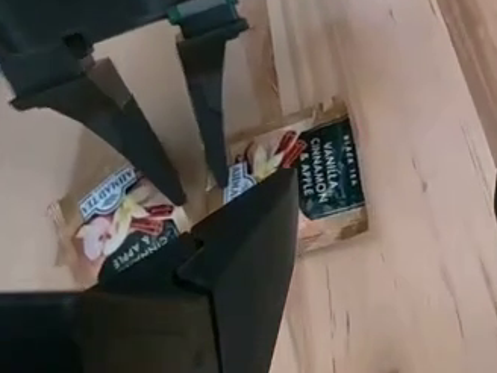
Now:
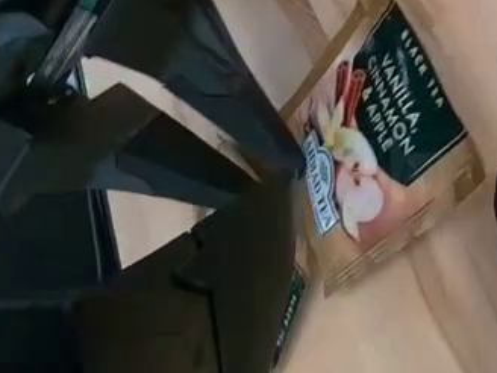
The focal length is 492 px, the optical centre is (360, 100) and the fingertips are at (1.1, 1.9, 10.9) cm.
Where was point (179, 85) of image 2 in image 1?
[197, 91]
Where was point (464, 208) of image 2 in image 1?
[340, 245]
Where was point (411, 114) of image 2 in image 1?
[332, 181]
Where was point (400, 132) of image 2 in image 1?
[321, 188]
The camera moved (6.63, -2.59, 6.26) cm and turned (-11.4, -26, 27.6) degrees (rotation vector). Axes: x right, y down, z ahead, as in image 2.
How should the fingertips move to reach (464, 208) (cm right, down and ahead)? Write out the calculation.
Same point in image 1: (340, 245)
Lens distortion: small
Corrected for the turn = (340, 245) rotated by (11.4, 26, -27.6) degrees = (618, 91)
Parallax in x = 618 - 464 = 154 px
Pixels from centre = 618 - 360 = 258 px
Depth = (focal length * move right - pixels from centre * move ahead) / parallax = (492 * 6.63 - 258 * 6.26) / 154 = (3261.96 - 1615.08) / 154 = 1646.88 / 154 = 10.7 cm
Right of the camera = (x - centre x) * depth / focal length = (464 - 360) * 10.7 / 492 = 2.3 cm
Down from the camera = (y - centre y) * depth / focal length = (208 - 100) * 10.7 / 492 = 2.3 cm
From the fingertips = (right, down, depth) - fingertips = (2.3, 2.3, 10.7) - (1.1, 1.9, 10.9) = (1.2, 0.4, -0.2) cm
Between the fingers? yes
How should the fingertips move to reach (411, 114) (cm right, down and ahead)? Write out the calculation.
Same point in image 1: (332, 181)
Lens distortion: small
Corrected for the turn = (332, 181) rotated by (11.4, 26, -27.6) degrees = (578, 35)
Parallax in x = 578 - 411 = 167 px
Pixels from centre = 578 - 360 = 218 px
Depth = (focal length * move right - pixels from centre * move ahead) / parallax = (492 * 6.63 - 218 * 6.26) / 167 = (3261.96 - 1364.68) / 167 = 1897.28 / 167 = 11.4 cm
Right of the camera = (x - centre x) * depth / focal length = (411 - 360) * 11.4 / 492 = 1.2 cm
Down from the camera = (y - centre y) * depth / focal length = (114 - 100) * 11.4 / 492 = 0.3 cm
From the fingertips = (right, down, depth) - fingertips = (1.2, 0.3, 11.4) - (1.1, 1.9, 10.9) = (0.1, -1.6, 0.5) cm
Between the fingers? maybe
